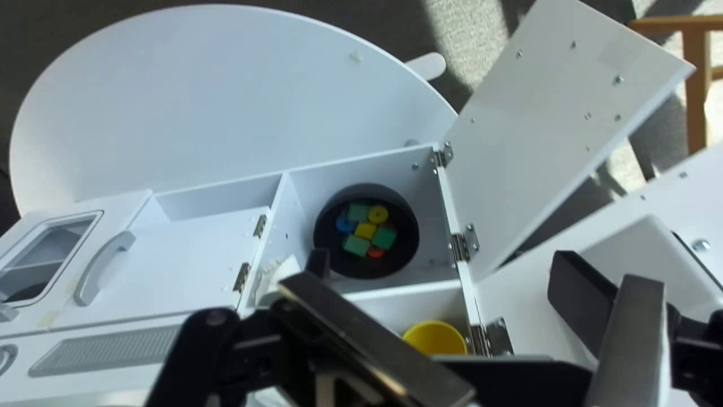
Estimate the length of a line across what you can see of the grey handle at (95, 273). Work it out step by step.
Actual size ≈ 12.1 cm
Opposite edges: (76, 302), (126, 230)
Size in the image = √((126 - 76)² + (302 - 230)²) = 88 px
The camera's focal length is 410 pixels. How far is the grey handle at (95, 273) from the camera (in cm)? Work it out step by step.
Depth = focal length · actual size / size in the image = 410 · 12.1 / 88 = 56.4 cm
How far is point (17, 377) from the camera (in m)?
0.455
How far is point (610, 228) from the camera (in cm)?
33.8
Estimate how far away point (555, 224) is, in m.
1.782
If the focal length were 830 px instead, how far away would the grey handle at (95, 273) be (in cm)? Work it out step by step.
Depth = focal length · actual size / size in the image = 830 · 12.1 / 88 = 114.1 cm
